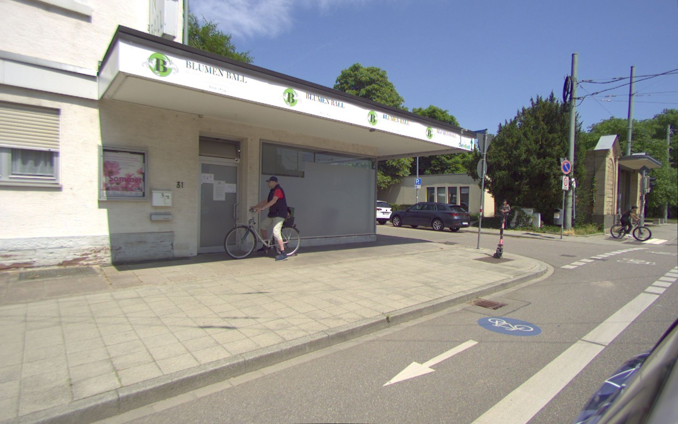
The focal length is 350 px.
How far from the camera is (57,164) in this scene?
6299 millimetres

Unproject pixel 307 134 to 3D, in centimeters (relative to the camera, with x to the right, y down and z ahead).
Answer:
(-75, -195, 974)

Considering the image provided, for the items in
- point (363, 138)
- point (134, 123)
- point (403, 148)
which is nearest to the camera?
point (134, 123)

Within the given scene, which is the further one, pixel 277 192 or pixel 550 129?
pixel 550 129

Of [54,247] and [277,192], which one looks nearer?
[54,247]

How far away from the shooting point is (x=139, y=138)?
23.1ft

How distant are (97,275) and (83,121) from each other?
9.08 ft

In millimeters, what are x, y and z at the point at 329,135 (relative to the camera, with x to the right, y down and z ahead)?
(-123, -1972, 9857)

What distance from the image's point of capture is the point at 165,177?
291 inches

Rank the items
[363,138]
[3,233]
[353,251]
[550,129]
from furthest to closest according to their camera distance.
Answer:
[550,129] > [363,138] > [353,251] > [3,233]

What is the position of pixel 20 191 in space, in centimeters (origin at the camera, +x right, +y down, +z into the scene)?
(-531, -27, 592)

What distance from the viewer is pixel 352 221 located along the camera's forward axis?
10.9 meters

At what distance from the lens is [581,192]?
18.4 metres

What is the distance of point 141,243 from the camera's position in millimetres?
7090

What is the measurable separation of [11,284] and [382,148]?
1006 centimetres

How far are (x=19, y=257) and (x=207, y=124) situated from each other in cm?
409

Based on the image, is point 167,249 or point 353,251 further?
point 353,251

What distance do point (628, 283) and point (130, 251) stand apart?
9.92m

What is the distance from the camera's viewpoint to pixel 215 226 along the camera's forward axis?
8.38 meters

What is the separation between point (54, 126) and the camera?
6.21 meters

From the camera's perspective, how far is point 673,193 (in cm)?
2957

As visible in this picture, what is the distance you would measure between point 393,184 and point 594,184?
1521 cm

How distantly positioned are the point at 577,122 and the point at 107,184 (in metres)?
21.4
